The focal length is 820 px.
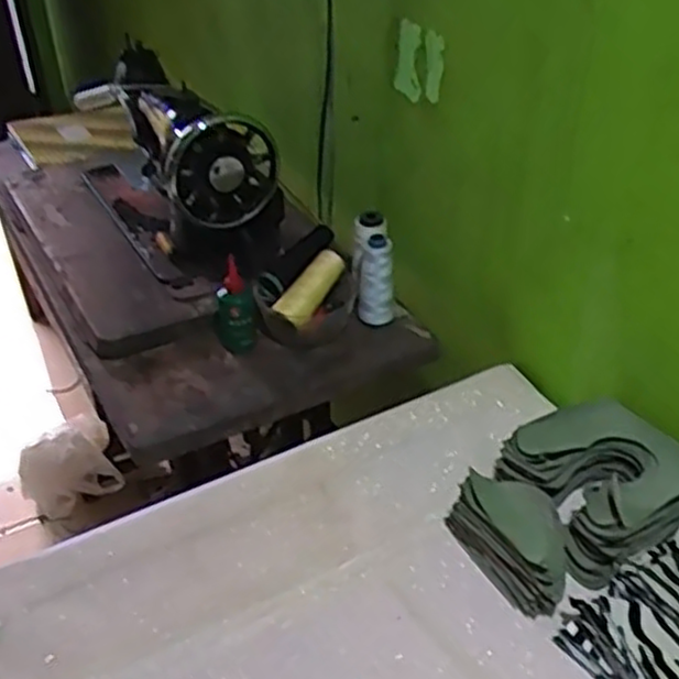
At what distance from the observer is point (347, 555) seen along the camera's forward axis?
2.466 ft

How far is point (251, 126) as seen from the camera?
1.01 metres

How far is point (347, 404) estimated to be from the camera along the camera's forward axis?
3.295 ft

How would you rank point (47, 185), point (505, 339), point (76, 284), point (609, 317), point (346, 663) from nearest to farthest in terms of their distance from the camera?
point (346, 663) < point (609, 317) < point (505, 339) < point (76, 284) < point (47, 185)

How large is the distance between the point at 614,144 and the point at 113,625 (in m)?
0.61

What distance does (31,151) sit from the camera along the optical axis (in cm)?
145.0

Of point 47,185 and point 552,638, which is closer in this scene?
point 552,638

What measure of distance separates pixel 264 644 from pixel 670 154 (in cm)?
53.6

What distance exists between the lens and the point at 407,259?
44.64 inches

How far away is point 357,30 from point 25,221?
1.902ft

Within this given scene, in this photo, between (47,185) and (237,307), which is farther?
(47,185)

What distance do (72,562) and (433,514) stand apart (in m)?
0.34

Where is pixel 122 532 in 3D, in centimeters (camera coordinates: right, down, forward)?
(-20.2, 17.9, 76.2)

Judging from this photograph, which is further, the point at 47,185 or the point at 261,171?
the point at 47,185

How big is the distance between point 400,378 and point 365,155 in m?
0.34

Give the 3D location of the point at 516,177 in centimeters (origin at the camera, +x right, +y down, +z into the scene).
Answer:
(19.7, -17.9, 91.7)

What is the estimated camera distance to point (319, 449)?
2.798ft

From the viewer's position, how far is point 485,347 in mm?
1002

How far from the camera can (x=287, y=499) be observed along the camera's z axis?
0.80 meters

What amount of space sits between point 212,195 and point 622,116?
20.37 inches

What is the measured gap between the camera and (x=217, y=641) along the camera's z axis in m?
0.68

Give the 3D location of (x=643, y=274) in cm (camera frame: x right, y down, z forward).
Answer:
(27.6, -5.9, 74.3)

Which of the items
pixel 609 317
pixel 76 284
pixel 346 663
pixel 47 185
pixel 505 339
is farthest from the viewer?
pixel 47 185
